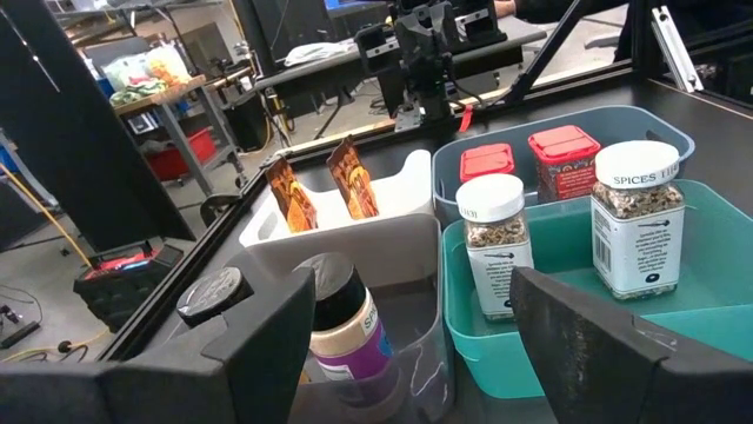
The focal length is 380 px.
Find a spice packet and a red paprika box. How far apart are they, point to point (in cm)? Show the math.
Spice packet: pixel (351, 177), depth ≈ 39.3 cm
Red paprika box: pixel (487, 159), depth ≈ 35.8 cm
Offset in the image plane ≈ 13.1 cm
Depth offset = 39.3 − 35.8 = 3.5 cm
Total distance = √(offset in the image plane² + depth offset²) = √(13.1² + 3.5²) = 13.6 cm
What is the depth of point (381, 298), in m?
0.37
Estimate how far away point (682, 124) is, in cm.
47.8
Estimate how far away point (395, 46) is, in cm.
52.6
